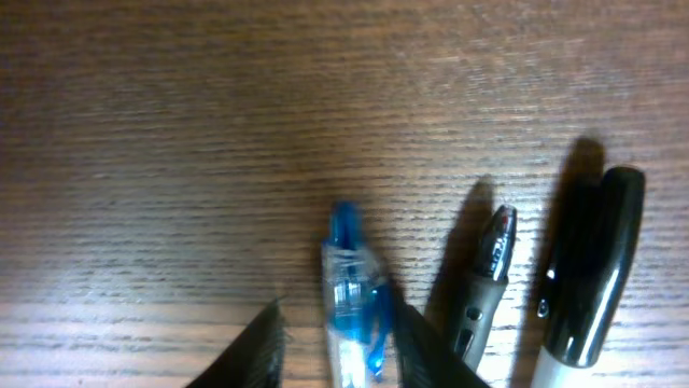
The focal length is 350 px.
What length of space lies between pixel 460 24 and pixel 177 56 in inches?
2.50

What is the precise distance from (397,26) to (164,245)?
0.08m

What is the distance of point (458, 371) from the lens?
60mm

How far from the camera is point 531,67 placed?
7.8 cm

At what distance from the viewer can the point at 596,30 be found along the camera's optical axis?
0.07 m

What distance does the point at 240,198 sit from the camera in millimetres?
90

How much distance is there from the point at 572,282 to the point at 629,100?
4.5 centimetres

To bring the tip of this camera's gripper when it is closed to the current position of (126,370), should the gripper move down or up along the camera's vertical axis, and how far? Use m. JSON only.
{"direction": "down", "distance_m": 0.021}

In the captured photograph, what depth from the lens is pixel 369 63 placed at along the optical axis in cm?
7.9

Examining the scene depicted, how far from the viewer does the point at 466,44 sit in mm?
77

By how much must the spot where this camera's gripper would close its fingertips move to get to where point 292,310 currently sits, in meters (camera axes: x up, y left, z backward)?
(0.001, 0.014, -0.006)

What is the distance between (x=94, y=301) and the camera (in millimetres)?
101

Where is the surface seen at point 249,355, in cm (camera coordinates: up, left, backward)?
(-3.0, 1.7, -6.5)

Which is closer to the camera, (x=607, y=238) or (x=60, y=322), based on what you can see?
(x=607, y=238)

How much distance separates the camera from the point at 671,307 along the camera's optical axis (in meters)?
0.10

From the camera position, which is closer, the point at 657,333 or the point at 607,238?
the point at 607,238

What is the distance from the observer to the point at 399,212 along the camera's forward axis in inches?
3.56

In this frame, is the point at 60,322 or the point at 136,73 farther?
the point at 60,322

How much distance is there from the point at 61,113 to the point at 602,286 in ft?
0.44

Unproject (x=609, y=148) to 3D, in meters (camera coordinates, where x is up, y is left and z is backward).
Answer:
(0.011, -0.065, -0.084)

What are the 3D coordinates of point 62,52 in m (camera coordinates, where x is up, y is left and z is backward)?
(0.032, 0.064, -0.079)

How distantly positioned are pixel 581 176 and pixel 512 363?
6.0cm

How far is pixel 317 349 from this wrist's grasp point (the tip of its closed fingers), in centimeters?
1.8

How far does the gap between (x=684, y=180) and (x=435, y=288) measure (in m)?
0.07

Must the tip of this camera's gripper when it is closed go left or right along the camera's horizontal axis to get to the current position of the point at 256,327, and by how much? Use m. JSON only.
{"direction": "left", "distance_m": 0.018}
